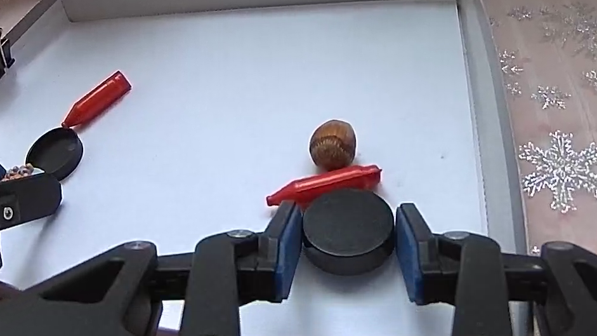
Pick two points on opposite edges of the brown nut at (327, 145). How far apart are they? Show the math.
Real size ≈ 1.9 cm
Edge pixels: (309, 145), (356, 145)
Size in the image = 356 − 309 = 47 px
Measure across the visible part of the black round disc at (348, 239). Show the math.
Real size ≈ 2.8 cm
Edge pixels: (348, 188), (348, 275)
Size in the image = 275 − 188 = 87 px
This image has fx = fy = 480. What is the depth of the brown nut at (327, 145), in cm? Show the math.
Depth = focal length × real size ÷ size in the image = 480 × 1.9 ÷ 47 = 19.4 cm
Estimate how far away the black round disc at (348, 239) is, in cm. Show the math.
Depth = focal length × real size ÷ size in the image = 480 × 2.8 ÷ 87 = 15.4 cm
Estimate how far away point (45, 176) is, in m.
0.18
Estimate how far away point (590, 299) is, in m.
0.06
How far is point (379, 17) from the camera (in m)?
0.28
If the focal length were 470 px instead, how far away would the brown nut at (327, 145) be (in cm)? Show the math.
Depth = focal length × real size ÷ size in the image = 470 × 1.9 ÷ 47 = 19.0 cm
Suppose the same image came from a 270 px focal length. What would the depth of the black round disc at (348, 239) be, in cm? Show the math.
Depth = focal length × real size ÷ size in the image = 270 × 2.8 ÷ 87 = 8.7 cm
